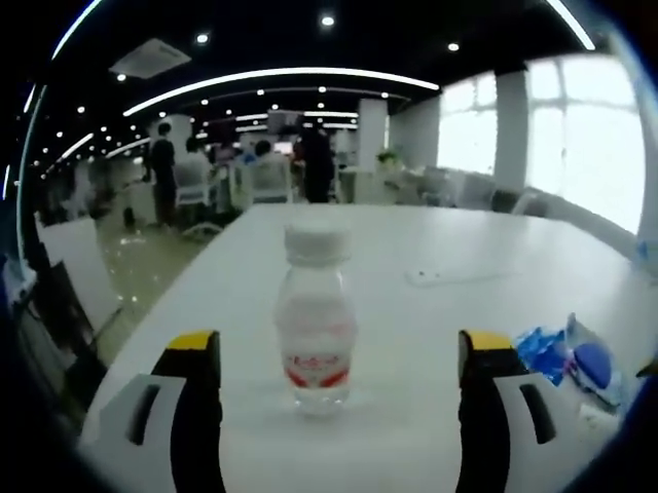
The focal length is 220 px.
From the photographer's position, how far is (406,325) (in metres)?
0.272

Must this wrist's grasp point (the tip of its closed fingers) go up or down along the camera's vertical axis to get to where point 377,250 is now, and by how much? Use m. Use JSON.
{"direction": "up", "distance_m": 0.029}

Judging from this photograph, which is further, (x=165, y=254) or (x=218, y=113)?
(x=218, y=113)

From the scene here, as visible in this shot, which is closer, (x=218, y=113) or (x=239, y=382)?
(x=239, y=382)

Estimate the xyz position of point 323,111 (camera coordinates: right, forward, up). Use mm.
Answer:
(-373, 4933, 3338)

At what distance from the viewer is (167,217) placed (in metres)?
2.517

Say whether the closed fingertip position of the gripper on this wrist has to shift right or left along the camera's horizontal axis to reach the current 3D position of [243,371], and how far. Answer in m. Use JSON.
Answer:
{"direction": "left", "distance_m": 0.100}

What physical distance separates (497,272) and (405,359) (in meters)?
0.339

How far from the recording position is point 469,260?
453 millimetres

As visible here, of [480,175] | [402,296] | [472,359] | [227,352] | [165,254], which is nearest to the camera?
[472,359]

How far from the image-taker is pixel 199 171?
208.2 cm

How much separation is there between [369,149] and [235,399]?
5577mm

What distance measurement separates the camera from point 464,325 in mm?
260

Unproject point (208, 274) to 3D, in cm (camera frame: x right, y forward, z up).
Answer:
(-24.9, 36.4, -6.5)

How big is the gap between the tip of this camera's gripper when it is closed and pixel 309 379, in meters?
0.042

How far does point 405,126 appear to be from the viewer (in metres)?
5.166

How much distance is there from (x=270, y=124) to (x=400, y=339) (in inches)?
123.05

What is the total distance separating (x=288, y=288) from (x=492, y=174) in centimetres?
343.4

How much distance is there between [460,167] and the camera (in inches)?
131.14

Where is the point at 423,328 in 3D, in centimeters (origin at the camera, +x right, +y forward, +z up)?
(11.6, 26.4, -11.9)

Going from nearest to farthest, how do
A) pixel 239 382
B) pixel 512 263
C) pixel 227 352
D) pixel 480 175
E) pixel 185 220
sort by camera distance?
pixel 239 382, pixel 227 352, pixel 512 263, pixel 185 220, pixel 480 175

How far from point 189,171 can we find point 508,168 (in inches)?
158.51

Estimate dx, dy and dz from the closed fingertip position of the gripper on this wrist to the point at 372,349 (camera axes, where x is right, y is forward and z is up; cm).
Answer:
(4.4, 11.0, -7.9)

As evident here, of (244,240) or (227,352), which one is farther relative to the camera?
(244,240)

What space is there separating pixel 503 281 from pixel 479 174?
3.341 meters

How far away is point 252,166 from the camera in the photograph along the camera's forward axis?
2213mm

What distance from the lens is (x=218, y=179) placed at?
278.5cm
